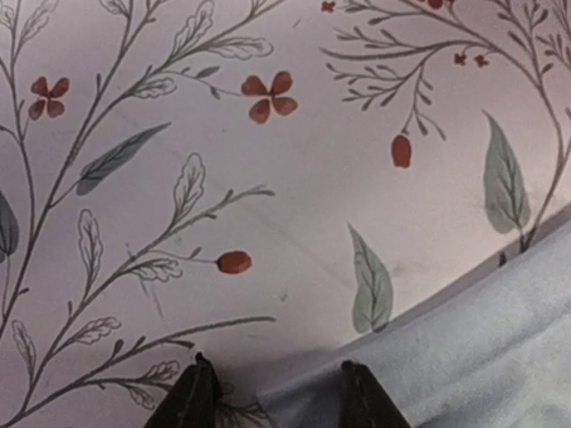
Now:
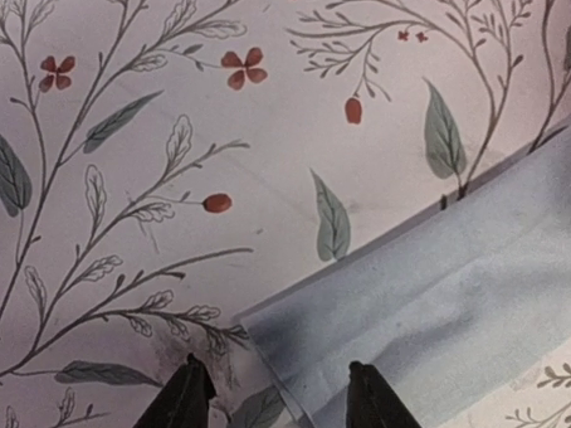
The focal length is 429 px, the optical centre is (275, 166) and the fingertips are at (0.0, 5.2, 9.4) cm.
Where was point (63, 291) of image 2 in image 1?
[54, 352]
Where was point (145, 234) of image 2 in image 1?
[147, 295]
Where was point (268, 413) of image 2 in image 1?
out of view
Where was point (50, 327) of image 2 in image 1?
[41, 389]
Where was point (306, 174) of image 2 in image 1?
[342, 229]
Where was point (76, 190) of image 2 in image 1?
[68, 238]
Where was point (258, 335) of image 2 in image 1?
[278, 413]
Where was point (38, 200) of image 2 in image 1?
[26, 247]
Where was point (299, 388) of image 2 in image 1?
out of view
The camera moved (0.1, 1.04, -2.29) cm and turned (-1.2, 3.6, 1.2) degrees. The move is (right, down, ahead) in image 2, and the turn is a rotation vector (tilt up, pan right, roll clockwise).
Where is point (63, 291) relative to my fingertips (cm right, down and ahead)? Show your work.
Same point in image 1: (54, 352)
Lens distortion: too large to triangulate
Depth by eye: about 11.7 cm
Right of the camera: about -6.5 cm
Down from the camera: about 3.8 cm
From the fingertips = (right, down, depth) - fingertips = (-6.5, 3.8, 11.7) - (0.0, 5.2, 9.4) = (-6.5, -1.4, 2.3) cm
Would closing now pinch that exact spot? no
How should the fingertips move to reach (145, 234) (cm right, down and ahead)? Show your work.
Same point in image 1: (147, 295)
Lens distortion: significant, but it mostly cancels in the depth
Corrected for the turn = (147, 295) rotated by (1.2, -3.6, -1.2) degrees = (121, 291)
Disparity in y = 291 - 234 = 57 px
Pixels from centre = 291 - 166 = 125 px
Depth = (focal length * move down - pixels from centre * move ahead) / disparity = (429 * 1.04 - 125 * (-2.29)) / 57 = (446.16 - (-286.25)) / 57 = 732.41 / 57 = 12.8 cm
Right of the camera = (x - centre x) * depth / focal length = (145 - 275) * 12.8 / 429 = -3.9 cm
Down from the camera = (y - centre y) * depth / focal length = (234 - 166) * 12.8 / 429 = 2.0 cm
From the fingertips = (right, down, depth) - fingertips = (-3.9, 2.0, 12.8) - (0.0, 5.2, 9.4) = (-3.9, -3.2, 3.4) cm
Would closing now pinch that exact spot? no
